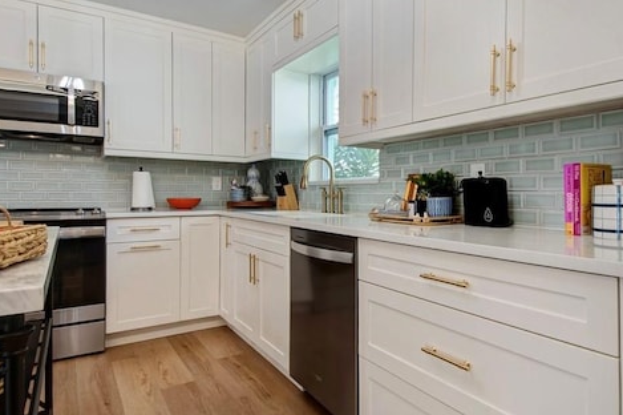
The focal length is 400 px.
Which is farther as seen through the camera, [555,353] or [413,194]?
[413,194]

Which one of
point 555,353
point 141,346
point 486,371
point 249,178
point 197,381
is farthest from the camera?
point 249,178

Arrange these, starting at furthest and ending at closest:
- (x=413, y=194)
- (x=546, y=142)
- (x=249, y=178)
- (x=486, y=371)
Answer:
(x=249, y=178)
(x=413, y=194)
(x=546, y=142)
(x=486, y=371)

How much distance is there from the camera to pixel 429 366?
4.25ft

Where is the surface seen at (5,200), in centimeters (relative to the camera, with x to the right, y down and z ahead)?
(-223, -5, 317)

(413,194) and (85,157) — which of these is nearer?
(413,194)

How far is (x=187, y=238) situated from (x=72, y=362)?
1.05 m

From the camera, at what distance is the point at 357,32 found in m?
2.17

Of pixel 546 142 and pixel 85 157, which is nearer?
pixel 546 142

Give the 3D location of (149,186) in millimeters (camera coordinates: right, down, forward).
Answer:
(-1301, -169, 3389)

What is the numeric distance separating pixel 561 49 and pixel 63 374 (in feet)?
9.84

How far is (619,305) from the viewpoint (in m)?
0.80

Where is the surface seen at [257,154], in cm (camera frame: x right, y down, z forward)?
(-45, -45, 350)

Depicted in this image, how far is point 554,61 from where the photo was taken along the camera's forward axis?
1.25 meters

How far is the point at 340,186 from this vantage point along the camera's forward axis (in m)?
2.85

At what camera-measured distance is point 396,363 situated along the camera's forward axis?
1.43 m

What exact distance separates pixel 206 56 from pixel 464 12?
8.36ft

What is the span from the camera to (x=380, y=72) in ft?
6.65

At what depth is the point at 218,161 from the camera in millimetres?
3765

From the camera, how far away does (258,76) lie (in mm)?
3450

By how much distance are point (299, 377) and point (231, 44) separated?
2.88m

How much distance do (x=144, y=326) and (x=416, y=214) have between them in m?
2.21

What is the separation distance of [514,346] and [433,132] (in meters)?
1.09
